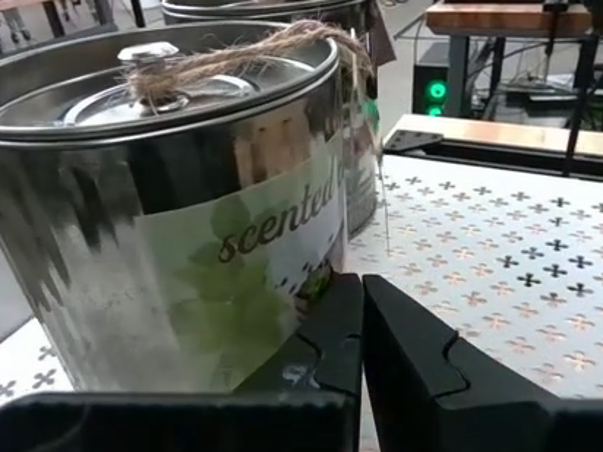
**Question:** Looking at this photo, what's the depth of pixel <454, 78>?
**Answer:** Estimated at 147.6 cm.

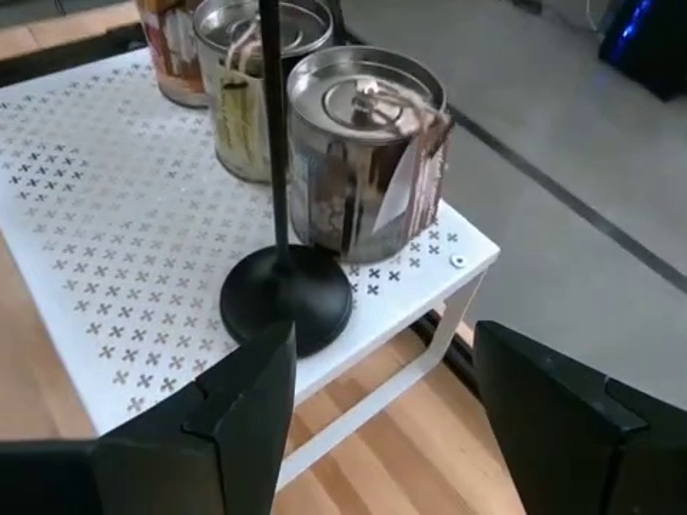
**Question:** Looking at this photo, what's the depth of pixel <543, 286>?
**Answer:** Estimated at 152.4 cm.

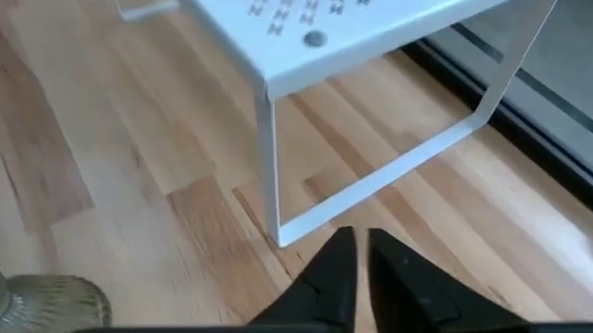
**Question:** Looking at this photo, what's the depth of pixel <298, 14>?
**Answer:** Estimated at 17.0 cm.

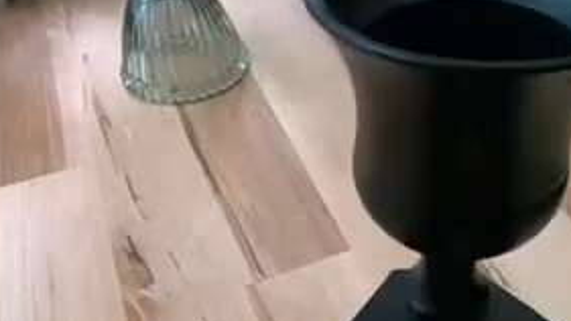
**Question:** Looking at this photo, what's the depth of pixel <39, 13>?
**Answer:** Estimated at 45.4 cm.

